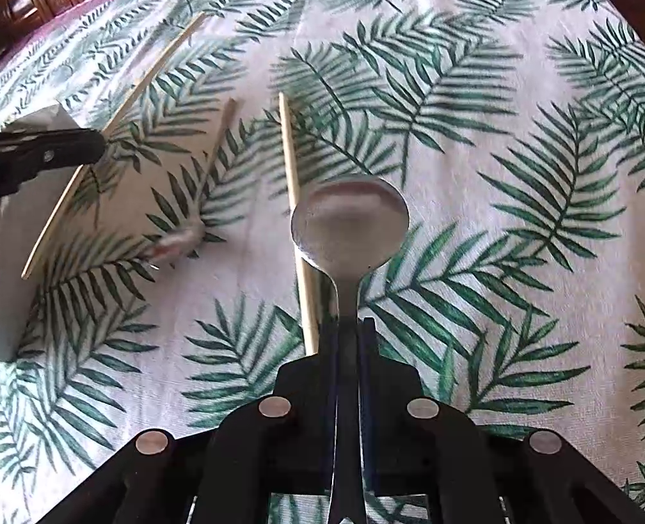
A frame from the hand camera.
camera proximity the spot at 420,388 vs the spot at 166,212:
spot at 420,388
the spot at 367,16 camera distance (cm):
28.4
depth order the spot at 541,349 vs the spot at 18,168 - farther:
spot at 541,349
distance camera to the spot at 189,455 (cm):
7.4
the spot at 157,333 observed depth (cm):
19.7
